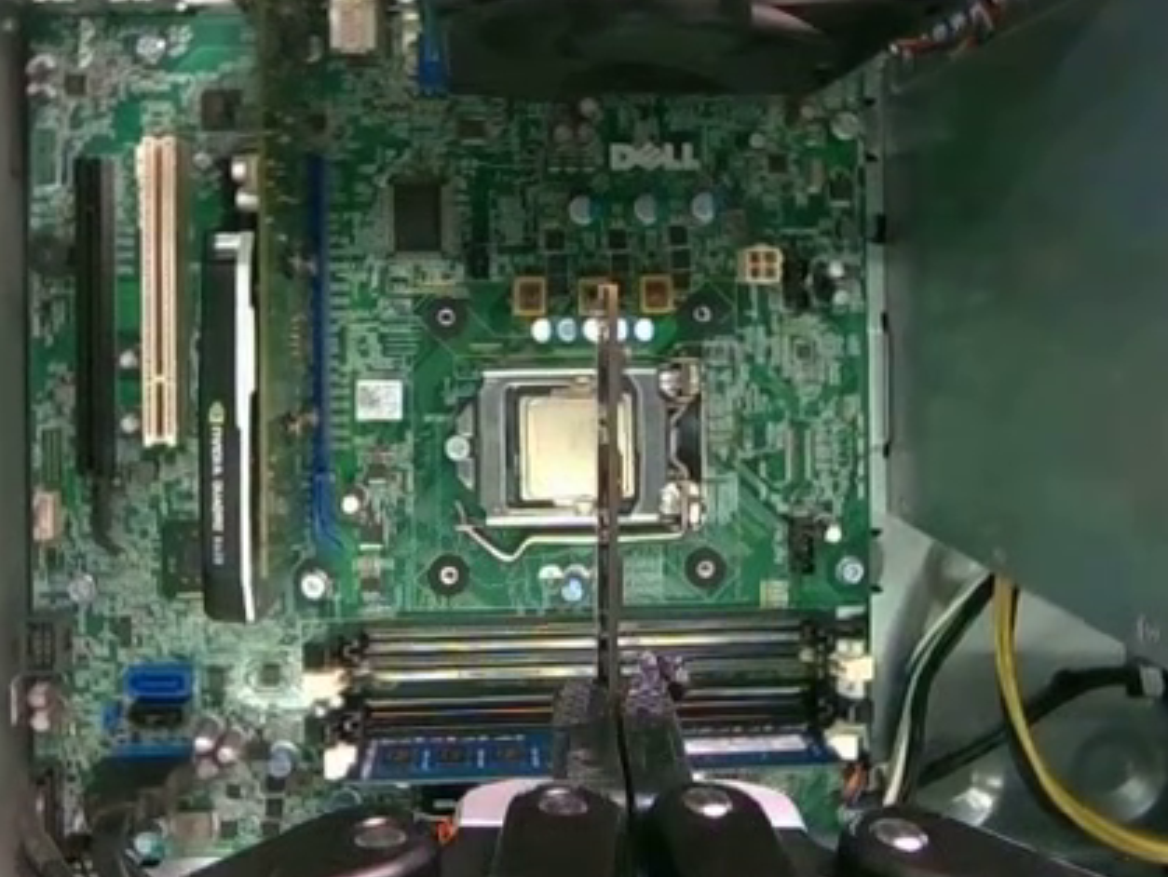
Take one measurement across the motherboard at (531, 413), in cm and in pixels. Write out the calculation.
Physical size ≈ 24.2 cm
Edges: (34, 413), (864, 413)
Apparent size = 864 - 34 = 830 px
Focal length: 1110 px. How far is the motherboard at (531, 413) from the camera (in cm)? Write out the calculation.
Distance from the camera = focal length × physical size / apparent size = 1110 × 24.2 / 830 = 32.4 cm
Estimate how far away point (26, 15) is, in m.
0.32
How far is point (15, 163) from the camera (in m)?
0.32
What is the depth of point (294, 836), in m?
0.10
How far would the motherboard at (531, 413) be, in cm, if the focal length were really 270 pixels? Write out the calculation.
Distance from the camera = focal length × physical size / apparent size = 270 × 24.2 / 830 = 7.9 cm
